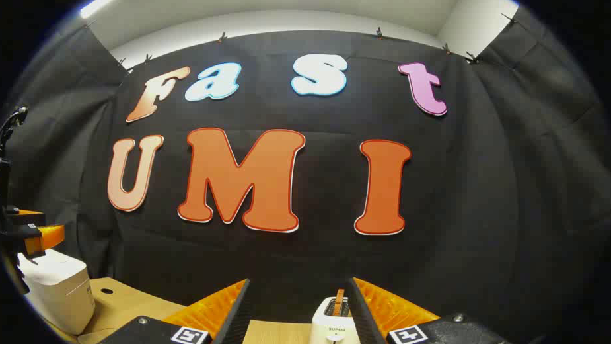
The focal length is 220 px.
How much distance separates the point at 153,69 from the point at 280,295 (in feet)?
4.167

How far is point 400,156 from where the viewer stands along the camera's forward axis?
23.41 inches

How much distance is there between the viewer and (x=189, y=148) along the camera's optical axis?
1.963 ft

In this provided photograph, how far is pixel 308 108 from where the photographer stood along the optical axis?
0.633 metres

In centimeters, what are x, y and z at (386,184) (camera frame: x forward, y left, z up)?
(57.7, -23.2, -3.9)

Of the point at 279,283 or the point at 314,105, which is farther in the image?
the point at 314,105

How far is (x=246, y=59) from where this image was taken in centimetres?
71.7

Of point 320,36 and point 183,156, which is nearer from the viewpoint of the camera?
point 183,156

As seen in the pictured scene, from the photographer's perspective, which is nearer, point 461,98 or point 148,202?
point 148,202

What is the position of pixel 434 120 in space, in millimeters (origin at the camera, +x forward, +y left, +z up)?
(632, -458, 215)

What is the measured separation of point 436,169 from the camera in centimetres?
59.0

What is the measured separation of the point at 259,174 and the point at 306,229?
0.696 ft

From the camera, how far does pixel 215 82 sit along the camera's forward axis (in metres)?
0.685

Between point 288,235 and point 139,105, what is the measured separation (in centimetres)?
89.2

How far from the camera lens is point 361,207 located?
56.6cm

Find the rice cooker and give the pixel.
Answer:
(61,294)

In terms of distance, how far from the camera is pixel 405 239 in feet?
1.801

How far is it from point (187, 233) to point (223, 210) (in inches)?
6.24

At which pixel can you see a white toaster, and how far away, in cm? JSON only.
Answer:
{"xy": [333, 338], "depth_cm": 30.5}
